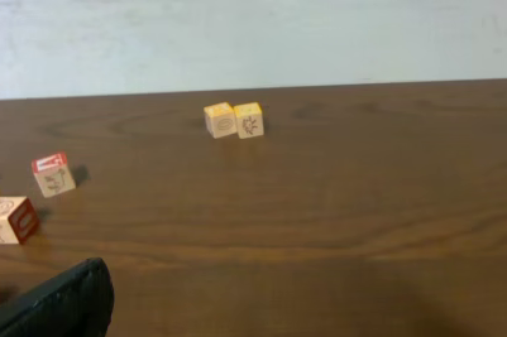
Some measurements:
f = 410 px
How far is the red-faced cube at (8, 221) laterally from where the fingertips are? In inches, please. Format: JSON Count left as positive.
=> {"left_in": 9.8}
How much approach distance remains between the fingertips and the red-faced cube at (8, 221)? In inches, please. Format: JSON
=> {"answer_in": 8.1}
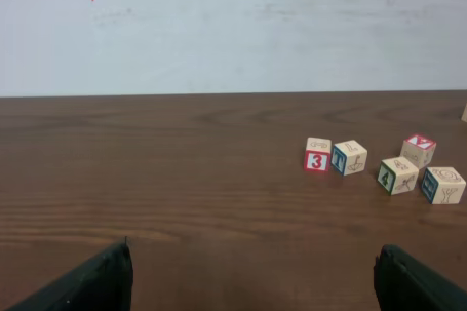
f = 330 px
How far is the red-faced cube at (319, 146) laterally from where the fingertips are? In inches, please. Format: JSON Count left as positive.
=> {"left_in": -3.1}
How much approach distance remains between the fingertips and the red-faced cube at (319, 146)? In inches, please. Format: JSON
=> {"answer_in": 11.6}
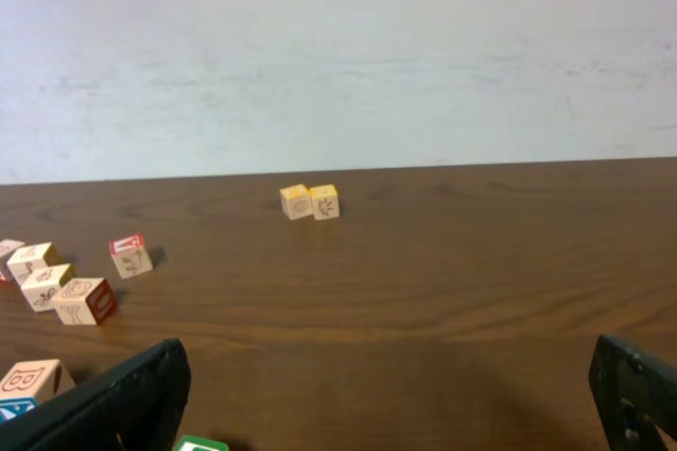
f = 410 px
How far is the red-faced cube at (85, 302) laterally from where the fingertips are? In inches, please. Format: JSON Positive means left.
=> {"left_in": 9.8}
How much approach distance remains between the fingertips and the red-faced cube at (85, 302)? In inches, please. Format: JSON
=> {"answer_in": 8.1}
